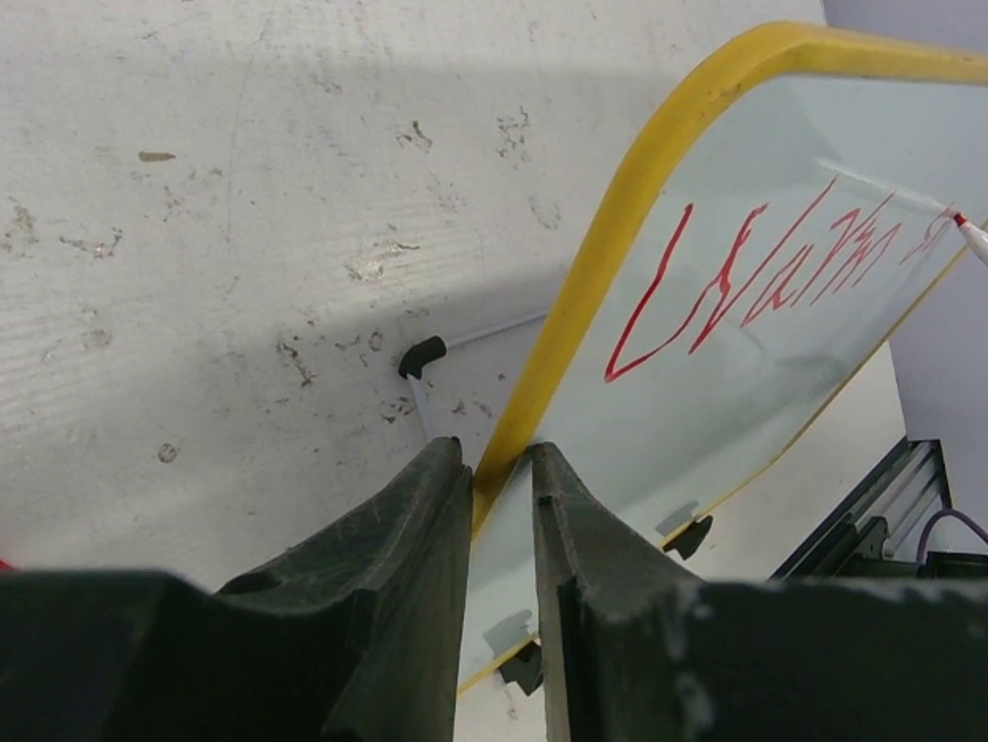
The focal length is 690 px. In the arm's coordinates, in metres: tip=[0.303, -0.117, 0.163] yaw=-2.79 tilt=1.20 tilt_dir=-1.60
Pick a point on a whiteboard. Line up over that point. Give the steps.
Whiteboard: pixel (733, 302)
Where the gripper would land: (496, 453)
Gap right in the picture ≈ 0.053 m
Gap up in the picture ≈ 0.039 m
Picture right, in the arm's axes = (cos(yaw), sin(yaw)) = (cos(-2.79), sin(-2.79)) = (-0.939, -0.344)
Picture up, in the arm's axes = (-sin(yaw), cos(yaw)) = (0.344, -0.939)
Move = gap right × picture right + gap up × picture up = 0.053 × (-0.939, -0.344) + 0.039 × (0.344, -0.939) = (-0.036, -0.055) m
Target = tip + move = (0.303, -0.117) + (-0.036, -0.055) = (0.267, -0.172) m
Length of the move = √((-0.036)² + (-0.055)²) = 0.066 m
Already lined up (within 0.02 m)? 0.066 ≥ 0.02, so no
